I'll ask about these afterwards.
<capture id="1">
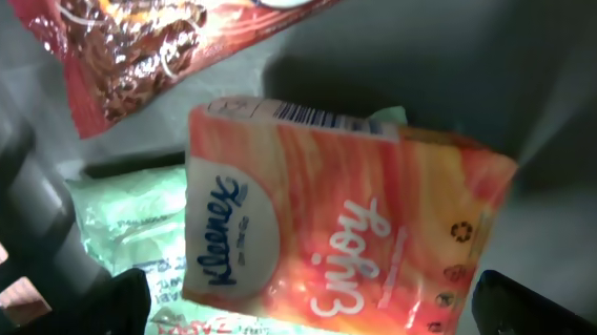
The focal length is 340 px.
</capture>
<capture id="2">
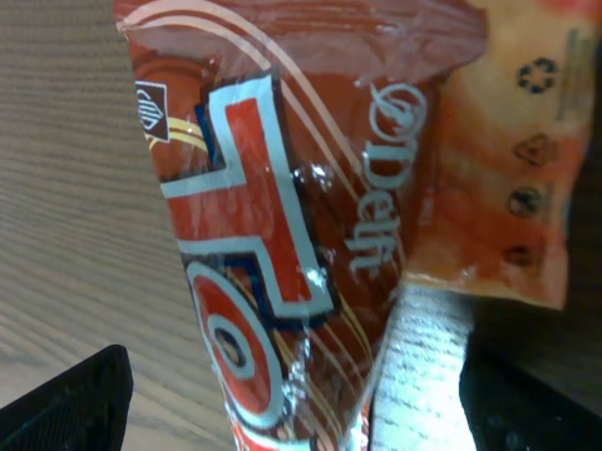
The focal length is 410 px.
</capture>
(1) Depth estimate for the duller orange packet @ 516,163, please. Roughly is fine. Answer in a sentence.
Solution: The distance from the camera to the duller orange packet @ 516,163 is 6 cm.
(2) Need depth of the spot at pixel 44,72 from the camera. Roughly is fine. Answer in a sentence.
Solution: Seen from the camera, the spot at pixel 44,72 lies at a depth of 14 cm.
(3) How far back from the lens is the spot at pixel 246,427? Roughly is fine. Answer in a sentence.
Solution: From the viewpoint of this photo, the spot at pixel 246,427 is 8 cm away.
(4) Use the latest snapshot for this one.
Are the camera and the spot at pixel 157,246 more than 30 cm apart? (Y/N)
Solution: N.
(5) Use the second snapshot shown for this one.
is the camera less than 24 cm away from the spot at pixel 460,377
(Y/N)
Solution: Y.
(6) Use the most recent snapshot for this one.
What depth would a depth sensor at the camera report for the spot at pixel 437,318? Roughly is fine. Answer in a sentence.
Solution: Relative to the camera, the spot at pixel 437,318 sits at a depth of 10 cm.
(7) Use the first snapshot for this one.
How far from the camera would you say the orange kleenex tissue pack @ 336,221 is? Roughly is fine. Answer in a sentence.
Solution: The depth at the orange kleenex tissue pack @ 336,221 is 8 cm.
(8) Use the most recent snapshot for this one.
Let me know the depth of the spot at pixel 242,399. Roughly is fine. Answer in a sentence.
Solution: The distance between the lens and the spot at pixel 242,399 is 7 cm.
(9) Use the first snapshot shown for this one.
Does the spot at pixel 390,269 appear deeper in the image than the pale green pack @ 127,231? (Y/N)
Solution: N.
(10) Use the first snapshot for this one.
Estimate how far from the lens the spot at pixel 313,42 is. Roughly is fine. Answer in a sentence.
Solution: The spot at pixel 313,42 has a depth from the camera of 10 cm.
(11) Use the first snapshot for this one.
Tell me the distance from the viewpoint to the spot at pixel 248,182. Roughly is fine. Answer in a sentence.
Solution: The distance between the camera and the spot at pixel 248,182 comes out to 8 cm.
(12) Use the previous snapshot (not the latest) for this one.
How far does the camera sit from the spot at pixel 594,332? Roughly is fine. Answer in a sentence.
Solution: Looking through the camera, the spot at pixel 594,332 is about 6 cm away.
